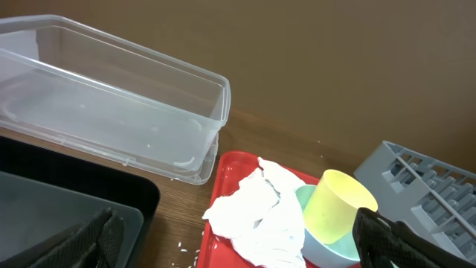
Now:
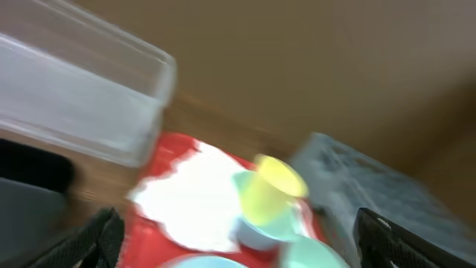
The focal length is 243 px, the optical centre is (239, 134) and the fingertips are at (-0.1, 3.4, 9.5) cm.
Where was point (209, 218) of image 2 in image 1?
[273, 235]
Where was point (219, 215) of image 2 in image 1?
[284, 232]
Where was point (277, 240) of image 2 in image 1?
[349, 260]
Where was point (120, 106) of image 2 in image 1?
[185, 130]
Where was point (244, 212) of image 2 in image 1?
[308, 229]
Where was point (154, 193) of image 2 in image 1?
[221, 210]
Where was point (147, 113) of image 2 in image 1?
[209, 134]
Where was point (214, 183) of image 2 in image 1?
[276, 199]
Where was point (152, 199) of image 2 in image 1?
[220, 215]
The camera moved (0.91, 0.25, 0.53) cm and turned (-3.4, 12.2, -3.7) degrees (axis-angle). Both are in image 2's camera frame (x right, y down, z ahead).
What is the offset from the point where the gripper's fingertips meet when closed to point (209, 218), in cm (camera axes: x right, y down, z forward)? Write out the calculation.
Same point in image 1: (273, 235)
Lens distortion: small
Corrected for the turn = (273, 235) rotated by (3.4, -12.2, 3.7) degrees = (215, 218)
Shift in x = 215 - 209 = 6 px, too small to triangulate
Depth ≈ 30.6 cm
Right of the camera = (x - centre x) · depth / focal length = (209 - 239) · 30.6 / 243 = -3.8 cm
Down from the camera = (y - centre y) · depth / focal length = (218 - 134) · 30.6 / 243 = 10.6 cm
Offset = (right, down, depth) - fingertips = (-3.8, 10.6, 30.6) - (-0.1, 3.4, 9.5) = (-3.7, 7.2, 21.1) cm
Is that point where the fingertips would close? no
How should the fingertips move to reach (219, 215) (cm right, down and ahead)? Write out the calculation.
Same point in image 1: (284, 232)
Lens distortion: small
Corrected for the turn = (284, 232) rotated by (3.4, -12.2, 3.7) degrees = (226, 215)
Shift in x = 226 - 219 = 7 px, too small to triangulate
Depth ≈ 31.7 cm
Right of the camera = (x - centre x) · depth / focal length = (219 - 239) · 31.7 / 243 = -2.6 cm
Down from the camera = (y - centre y) · depth / focal length = (215 - 134) · 31.7 / 243 = 10.6 cm
Offset = (right, down, depth) - fingertips = (-2.6, 10.6, 31.7) - (-0.1, 3.4, 9.5) = (-2.5, 7.2, 22.2) cm
Is that point where the fingertips would close? no
